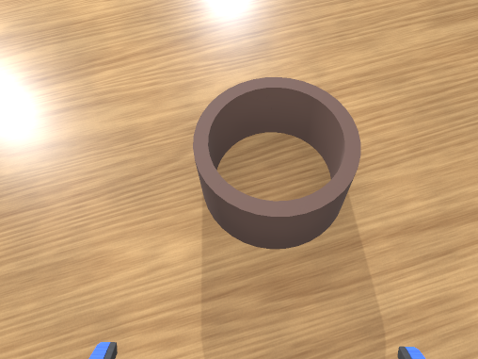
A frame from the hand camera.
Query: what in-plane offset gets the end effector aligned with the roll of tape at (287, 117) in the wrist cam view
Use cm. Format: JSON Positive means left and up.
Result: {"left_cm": -2.9, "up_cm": 4.0}
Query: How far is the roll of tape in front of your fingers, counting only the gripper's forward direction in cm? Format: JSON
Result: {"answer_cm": 15.6}
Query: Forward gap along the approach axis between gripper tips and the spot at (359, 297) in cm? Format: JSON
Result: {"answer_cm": 8.4}
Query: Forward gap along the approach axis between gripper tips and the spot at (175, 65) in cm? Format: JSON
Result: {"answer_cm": 22.6}
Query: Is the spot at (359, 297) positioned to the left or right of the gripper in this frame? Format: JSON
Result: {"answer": "right"}
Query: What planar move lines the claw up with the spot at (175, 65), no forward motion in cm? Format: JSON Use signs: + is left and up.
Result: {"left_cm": 5.4, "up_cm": 6.8}
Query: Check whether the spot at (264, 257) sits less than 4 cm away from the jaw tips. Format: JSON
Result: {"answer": false}
